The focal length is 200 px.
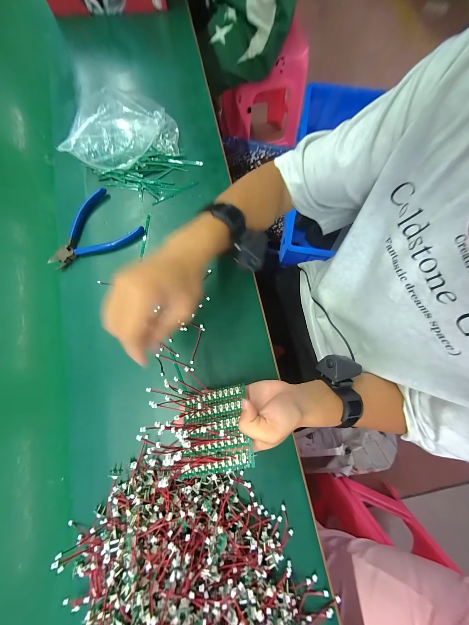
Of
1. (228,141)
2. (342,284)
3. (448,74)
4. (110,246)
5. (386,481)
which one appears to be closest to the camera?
(448,74)

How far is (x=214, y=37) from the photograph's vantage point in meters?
0.669

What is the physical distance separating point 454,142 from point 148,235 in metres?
0.371

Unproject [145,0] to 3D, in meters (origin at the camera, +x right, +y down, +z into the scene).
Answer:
(-0.192, -0.672, 0.431)

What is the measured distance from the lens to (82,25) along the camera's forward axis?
0.456 metres

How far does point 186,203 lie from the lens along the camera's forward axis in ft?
1.139

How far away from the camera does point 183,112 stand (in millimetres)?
392

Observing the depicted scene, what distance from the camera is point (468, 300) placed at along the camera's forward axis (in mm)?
187

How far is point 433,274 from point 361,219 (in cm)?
10.8

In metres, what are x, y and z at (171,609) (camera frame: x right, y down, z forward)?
(-0.059, 0.276, 0.186)

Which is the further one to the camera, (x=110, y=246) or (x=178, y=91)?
(x=178, y=91)

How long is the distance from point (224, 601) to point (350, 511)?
2.363ft

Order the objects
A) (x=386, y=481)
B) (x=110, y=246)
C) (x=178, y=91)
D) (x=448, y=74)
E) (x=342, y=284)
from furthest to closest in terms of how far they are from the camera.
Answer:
(x=386, y=481) → (x=178, y=91) → (x=342, y=284) → (x=110, y=246) → (x=448, y=74)

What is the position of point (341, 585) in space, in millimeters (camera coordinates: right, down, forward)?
(210, 534, 392)

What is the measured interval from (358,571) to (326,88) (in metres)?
1.366

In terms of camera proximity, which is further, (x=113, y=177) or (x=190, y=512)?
(x=113, y=177)

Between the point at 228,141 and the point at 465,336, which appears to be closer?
the point at 465,336

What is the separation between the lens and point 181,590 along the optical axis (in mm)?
196

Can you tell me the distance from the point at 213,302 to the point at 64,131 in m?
0.543

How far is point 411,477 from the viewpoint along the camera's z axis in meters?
0.902

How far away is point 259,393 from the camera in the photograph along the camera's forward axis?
25.9cm

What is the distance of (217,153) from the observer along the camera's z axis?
36.2 cm
